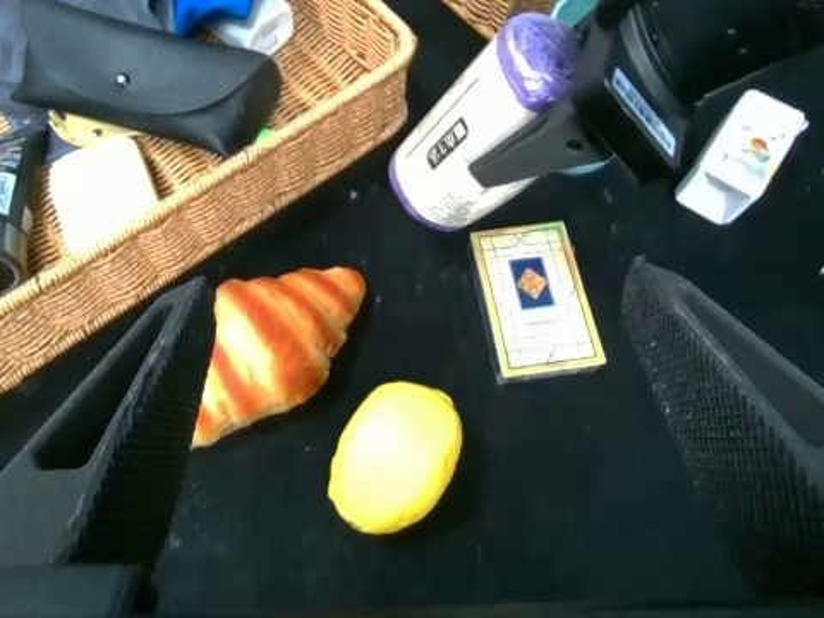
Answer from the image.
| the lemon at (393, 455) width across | 5.9 cm |
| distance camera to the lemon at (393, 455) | 26.5 cm |
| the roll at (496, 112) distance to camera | 25.4 cm |
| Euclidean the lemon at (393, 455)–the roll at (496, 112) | 16.8 cm |
